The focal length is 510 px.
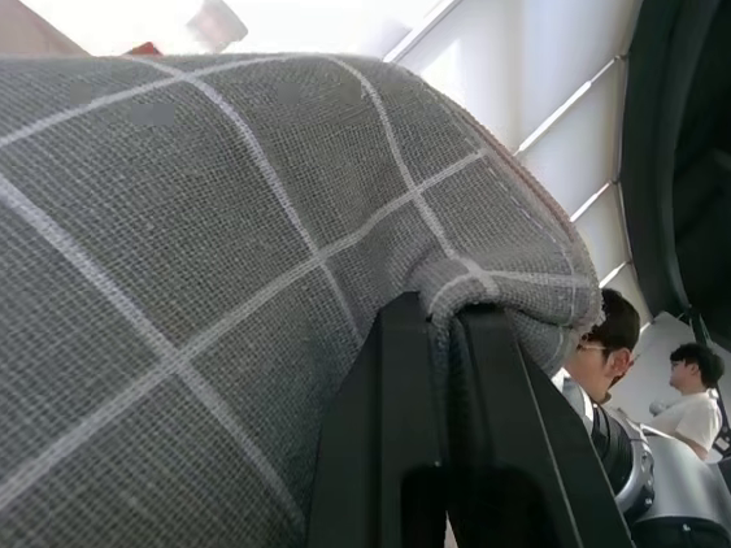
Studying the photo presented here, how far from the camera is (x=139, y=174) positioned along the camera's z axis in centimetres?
7.9

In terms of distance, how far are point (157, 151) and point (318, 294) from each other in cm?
3.7

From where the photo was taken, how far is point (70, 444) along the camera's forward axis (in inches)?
2.42

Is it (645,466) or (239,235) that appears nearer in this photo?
(239,235)

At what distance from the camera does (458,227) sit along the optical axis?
0.110 metres

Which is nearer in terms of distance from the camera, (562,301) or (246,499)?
(246,499)

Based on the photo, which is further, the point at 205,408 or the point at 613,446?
the point at 613,446

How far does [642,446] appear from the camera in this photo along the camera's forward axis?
284mm

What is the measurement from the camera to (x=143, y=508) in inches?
2.48

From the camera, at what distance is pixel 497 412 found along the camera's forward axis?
0.212 feet

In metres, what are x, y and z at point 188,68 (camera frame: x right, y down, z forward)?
(-0.033, -0.039, 0.097)

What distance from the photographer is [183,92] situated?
0.090 meters

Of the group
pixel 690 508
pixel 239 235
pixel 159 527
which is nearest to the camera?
pixel 159 527

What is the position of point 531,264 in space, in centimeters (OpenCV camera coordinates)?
(3.4, -0.2, 10.4)

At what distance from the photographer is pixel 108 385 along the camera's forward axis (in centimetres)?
6.6

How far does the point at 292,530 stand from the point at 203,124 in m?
0.067

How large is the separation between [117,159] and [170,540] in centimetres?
5.4

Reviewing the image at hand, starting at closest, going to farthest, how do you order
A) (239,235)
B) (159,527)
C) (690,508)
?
(159,527) < (239,235) < (690,508)

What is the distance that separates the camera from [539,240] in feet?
0.361

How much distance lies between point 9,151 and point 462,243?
0.258 ft

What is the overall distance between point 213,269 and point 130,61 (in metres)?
0.045

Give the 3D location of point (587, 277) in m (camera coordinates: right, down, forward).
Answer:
(0.050, 0.001, 0.112)

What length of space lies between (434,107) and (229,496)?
97 mm
